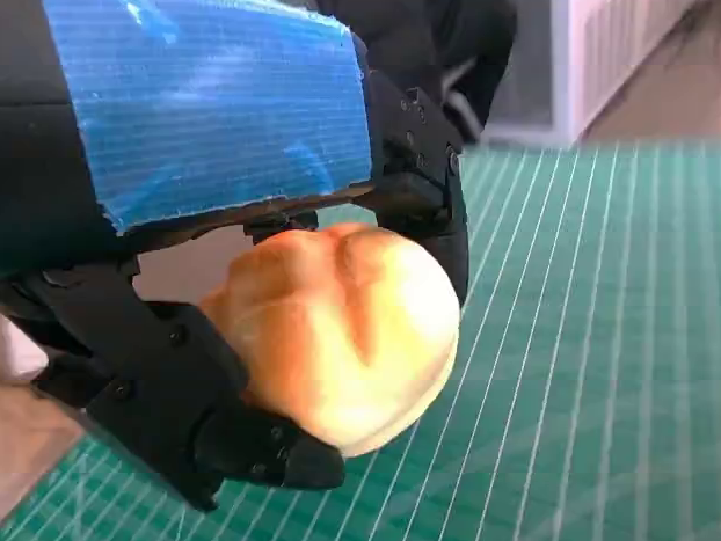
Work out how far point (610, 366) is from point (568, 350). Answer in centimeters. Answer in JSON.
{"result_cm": 1.5}
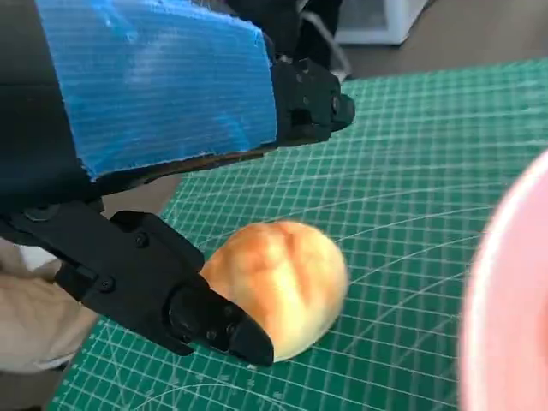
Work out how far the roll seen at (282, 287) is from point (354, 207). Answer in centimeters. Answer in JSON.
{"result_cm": 9.7}
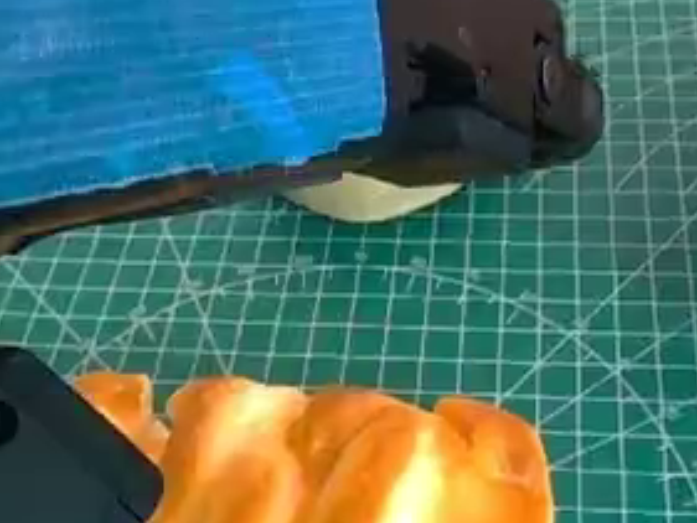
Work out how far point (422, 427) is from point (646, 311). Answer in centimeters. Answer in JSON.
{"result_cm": 9.9}
